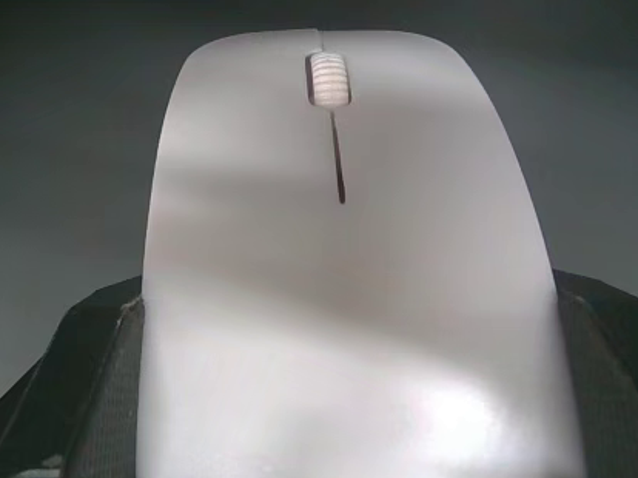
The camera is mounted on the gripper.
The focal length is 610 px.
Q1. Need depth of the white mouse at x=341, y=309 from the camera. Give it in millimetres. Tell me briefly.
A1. It's 82 millimeters away.

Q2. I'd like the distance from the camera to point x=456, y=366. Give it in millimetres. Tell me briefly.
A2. The depth is 79 millimeters.

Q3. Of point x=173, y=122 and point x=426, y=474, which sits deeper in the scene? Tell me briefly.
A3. It's point x=173, y=122.

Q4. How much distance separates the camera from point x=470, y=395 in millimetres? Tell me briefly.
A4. That's 77 millimeters.

